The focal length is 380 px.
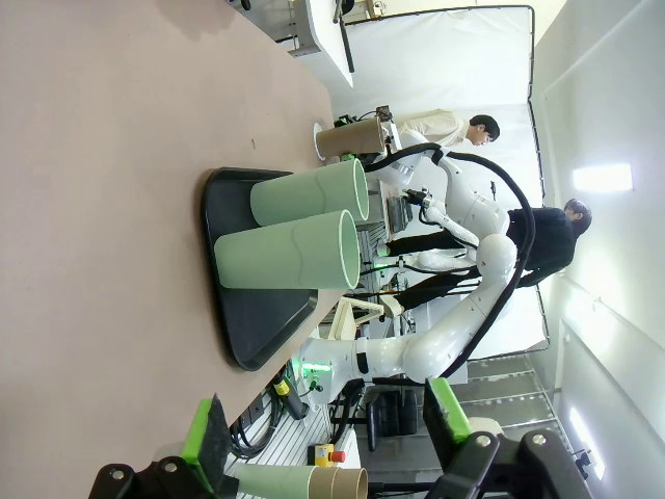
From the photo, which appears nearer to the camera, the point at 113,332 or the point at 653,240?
the point at 113,332

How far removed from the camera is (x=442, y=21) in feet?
9.128

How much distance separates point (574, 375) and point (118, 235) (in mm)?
4340

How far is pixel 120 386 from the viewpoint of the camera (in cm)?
25.9

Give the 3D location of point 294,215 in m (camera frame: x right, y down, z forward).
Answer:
(-0.042, -0.054, 0.486)

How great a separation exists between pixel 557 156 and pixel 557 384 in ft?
8.555

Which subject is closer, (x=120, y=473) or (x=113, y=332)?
(x=120, y=473)

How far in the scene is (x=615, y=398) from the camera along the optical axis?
8.154ft

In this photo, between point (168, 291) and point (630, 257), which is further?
point (630, 257)

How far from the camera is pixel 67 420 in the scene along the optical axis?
0.200m

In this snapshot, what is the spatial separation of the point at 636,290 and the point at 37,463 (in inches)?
136.11

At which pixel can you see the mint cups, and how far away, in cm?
[301,224], 38.2 cm

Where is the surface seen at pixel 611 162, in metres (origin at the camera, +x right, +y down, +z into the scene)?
(2.499, -0.831, 2.571)

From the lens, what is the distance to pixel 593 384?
9.482 feet

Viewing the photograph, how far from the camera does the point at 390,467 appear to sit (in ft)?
9.249

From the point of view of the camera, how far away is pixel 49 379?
0.634 feet

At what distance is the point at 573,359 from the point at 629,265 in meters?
1.396

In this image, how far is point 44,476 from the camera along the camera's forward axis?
0.165 m
